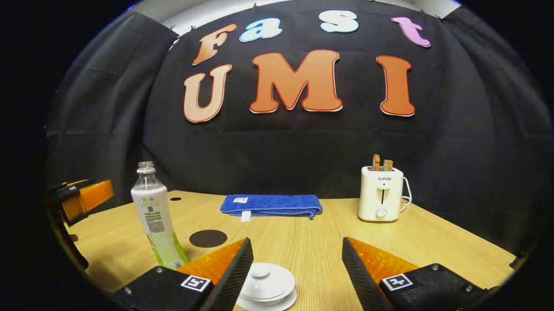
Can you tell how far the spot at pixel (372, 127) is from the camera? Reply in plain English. The estimated depth of the spot at pixel (372, 127) from the camera is 60.8cm.
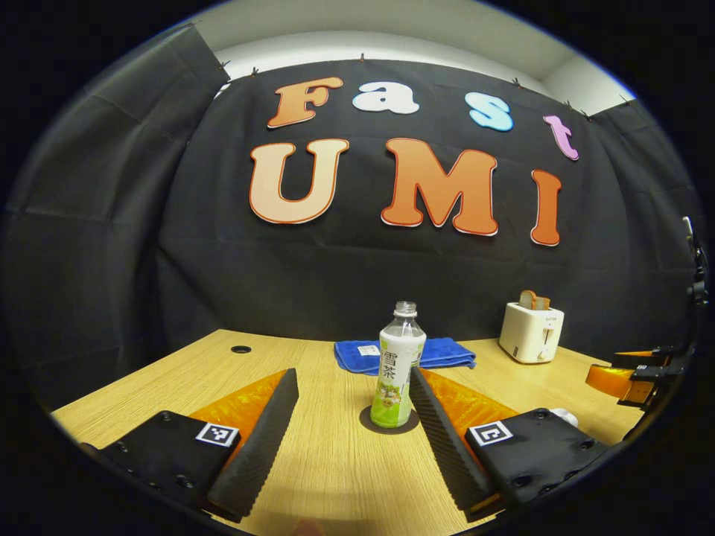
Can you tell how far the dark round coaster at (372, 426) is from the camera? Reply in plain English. The estimated depth of the dark round coaster at (372, 426) from the camera is 15.4cm.
